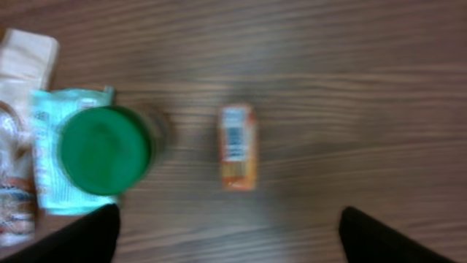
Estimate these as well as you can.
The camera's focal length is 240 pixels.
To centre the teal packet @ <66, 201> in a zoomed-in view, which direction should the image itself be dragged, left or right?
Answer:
Right
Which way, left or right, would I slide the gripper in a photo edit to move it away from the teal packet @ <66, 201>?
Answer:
Right
